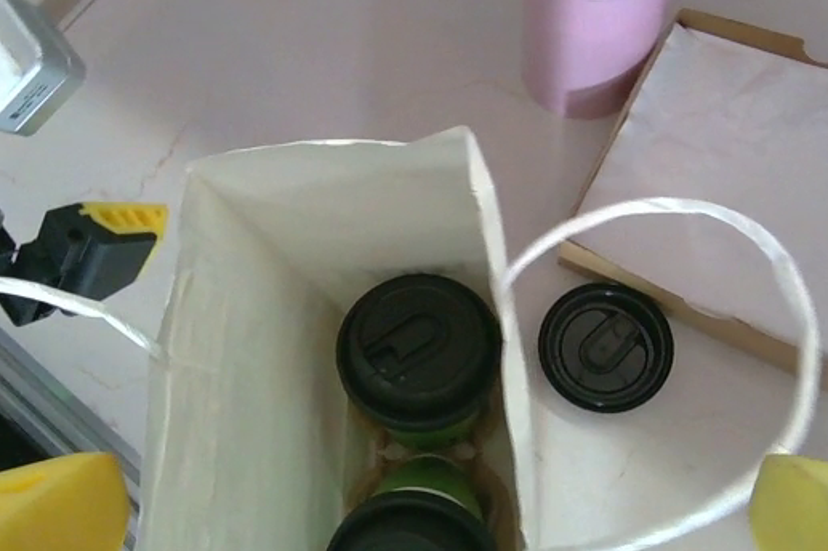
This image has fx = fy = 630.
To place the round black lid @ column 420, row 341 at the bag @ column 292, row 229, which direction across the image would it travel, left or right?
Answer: left
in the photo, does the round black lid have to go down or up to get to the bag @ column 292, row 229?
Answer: up
